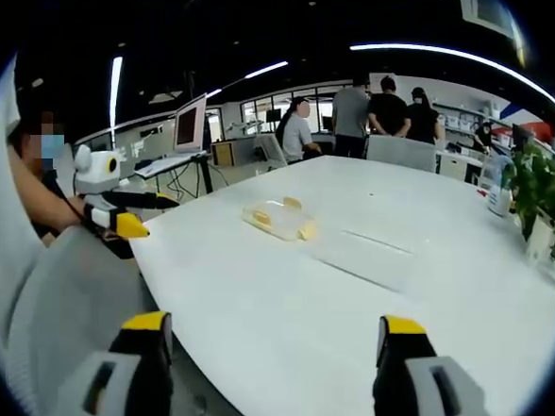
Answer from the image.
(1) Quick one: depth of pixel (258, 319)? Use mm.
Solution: 216
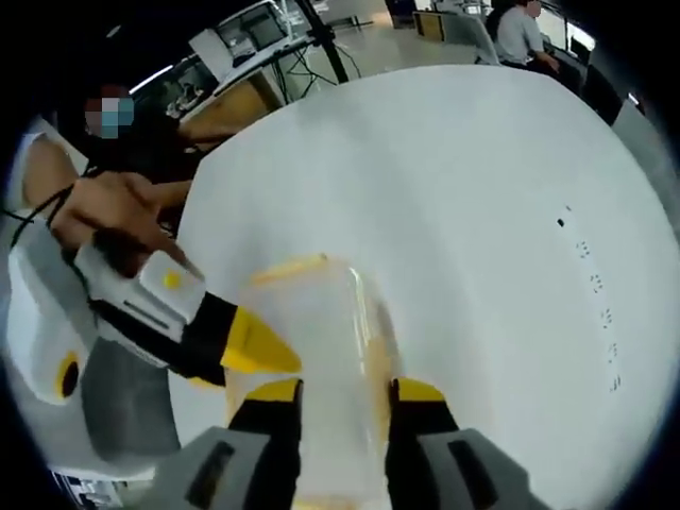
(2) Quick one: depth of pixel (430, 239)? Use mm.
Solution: 204
